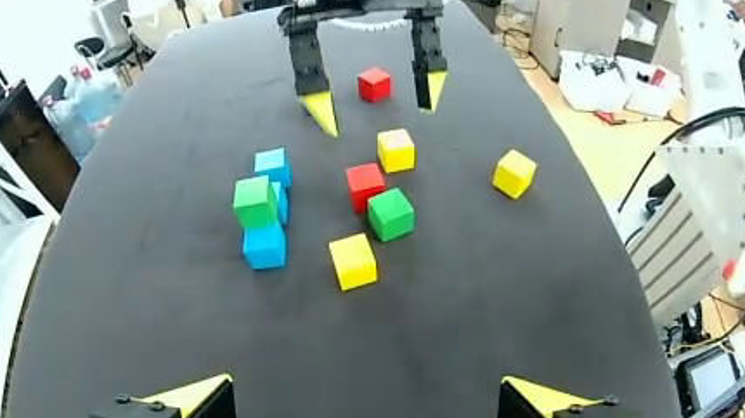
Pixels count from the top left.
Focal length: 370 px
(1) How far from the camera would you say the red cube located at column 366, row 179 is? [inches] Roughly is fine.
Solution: roughly 13 in
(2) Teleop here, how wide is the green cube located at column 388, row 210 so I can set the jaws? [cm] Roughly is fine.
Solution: roughly 4 cm
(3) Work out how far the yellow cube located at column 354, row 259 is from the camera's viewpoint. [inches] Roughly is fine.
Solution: roughly 11 in
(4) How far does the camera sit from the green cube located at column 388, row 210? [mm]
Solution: roughly 308 mm
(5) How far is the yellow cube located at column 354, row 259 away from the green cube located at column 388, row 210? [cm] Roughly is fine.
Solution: roughly 5 cm
